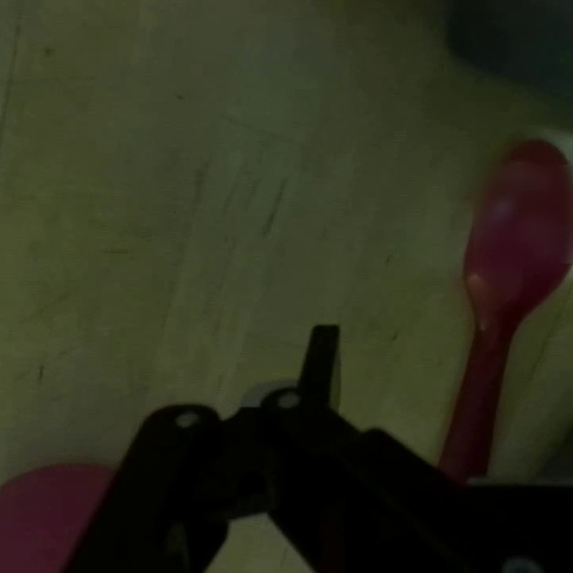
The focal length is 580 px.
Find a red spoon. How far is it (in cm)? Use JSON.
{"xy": [522, 243], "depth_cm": 16.3}
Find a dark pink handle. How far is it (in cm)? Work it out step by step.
Pixel: (473, 424)
Endpoints: (456, 402), (497, 411)
Size in the image = sqrt((497 - 456)^2 + (411 - 402)^2) = 42 px
Real size ≈ 1.4 cm
Depth = focal length * real size / size in the image = 580 * 1.4 / 42 = 19.3 cm
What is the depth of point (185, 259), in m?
0.16
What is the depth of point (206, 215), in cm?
15.4
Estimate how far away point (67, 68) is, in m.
0.14
